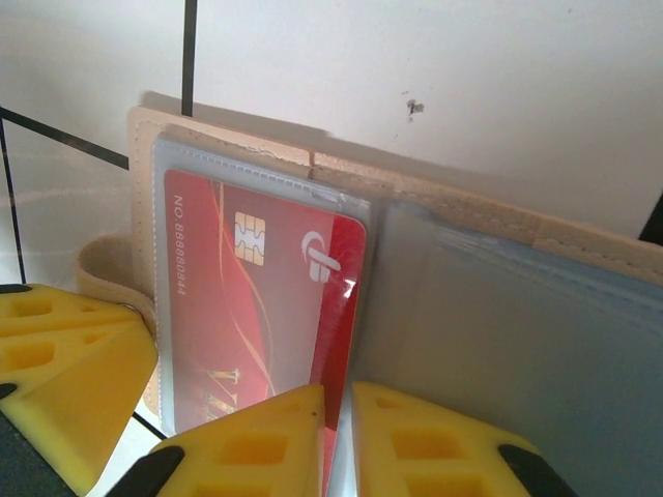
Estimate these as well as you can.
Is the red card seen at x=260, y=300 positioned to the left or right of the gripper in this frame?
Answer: Left.
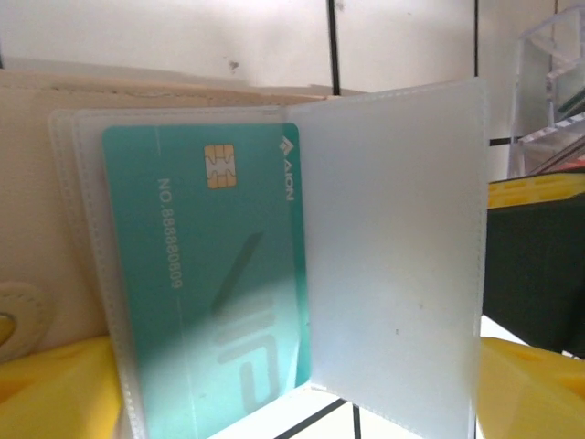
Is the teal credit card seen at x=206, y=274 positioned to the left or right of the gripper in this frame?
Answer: Left.
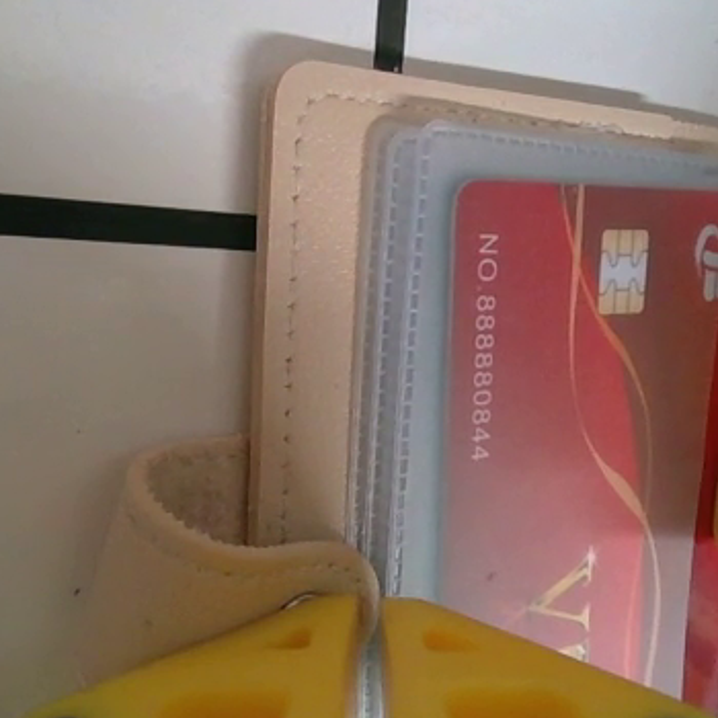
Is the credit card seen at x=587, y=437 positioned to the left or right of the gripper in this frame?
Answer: Right.
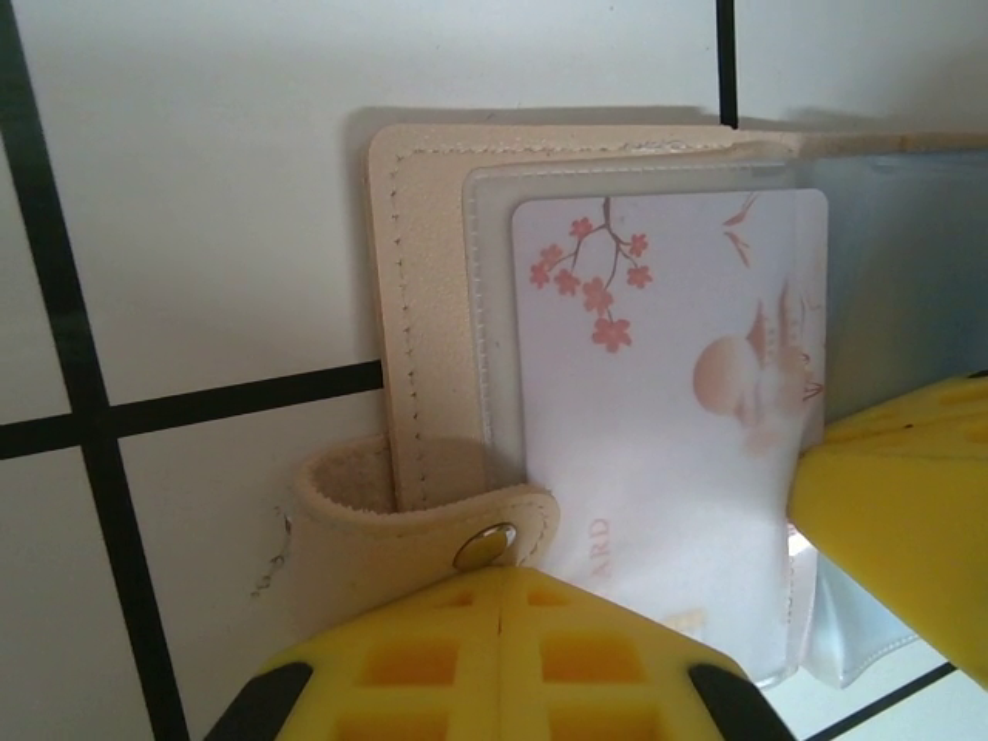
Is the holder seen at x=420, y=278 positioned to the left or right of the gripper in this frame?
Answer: Left.
